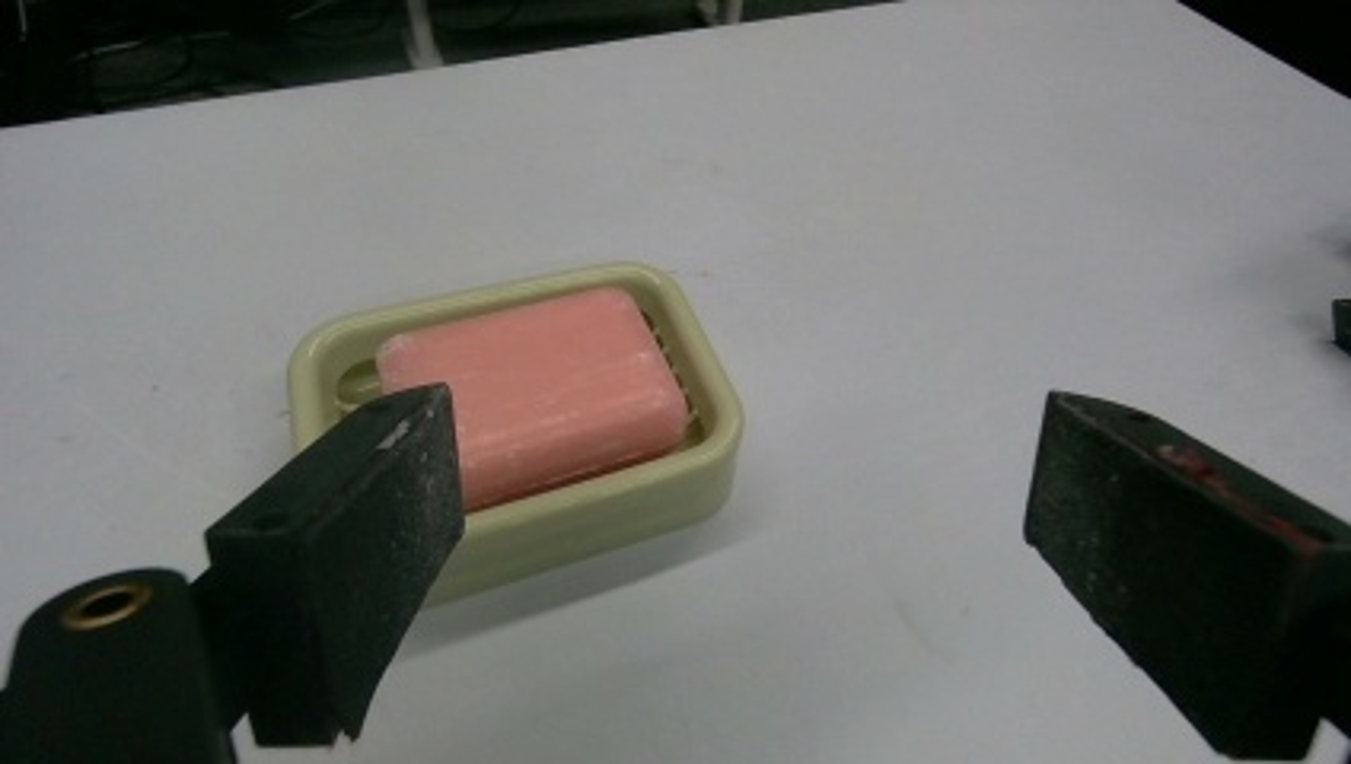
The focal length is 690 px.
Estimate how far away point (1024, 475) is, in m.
0.24
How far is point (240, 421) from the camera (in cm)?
22.2
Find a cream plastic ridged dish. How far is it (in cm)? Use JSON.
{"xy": [613, 510], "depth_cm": 19.1}
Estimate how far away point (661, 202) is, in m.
0.31
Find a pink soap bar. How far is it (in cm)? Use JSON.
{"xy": [549, 367], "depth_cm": 19.0}
